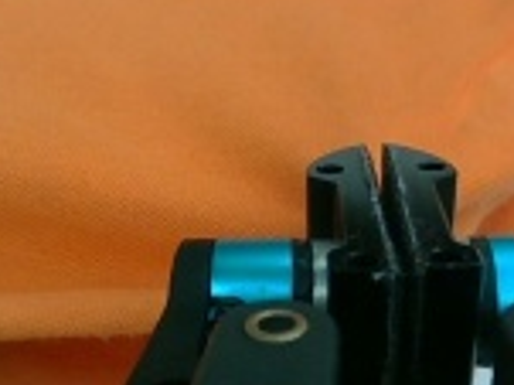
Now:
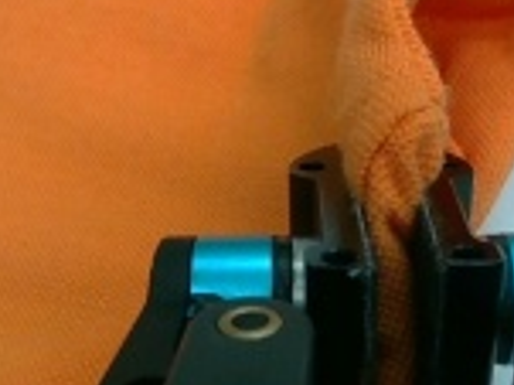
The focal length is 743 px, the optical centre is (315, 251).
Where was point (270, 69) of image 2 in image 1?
out of view
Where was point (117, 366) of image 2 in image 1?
on the gripper
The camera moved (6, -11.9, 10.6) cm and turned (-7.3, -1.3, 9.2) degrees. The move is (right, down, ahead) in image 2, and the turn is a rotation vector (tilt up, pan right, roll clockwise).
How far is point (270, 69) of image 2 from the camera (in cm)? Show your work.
In image 1: out of view, so can't triangulate
Depth: about 12.9 cm
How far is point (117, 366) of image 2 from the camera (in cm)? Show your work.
In image 1: it moves with the camera, so can't triangulate
Depth: about 7.5 cm
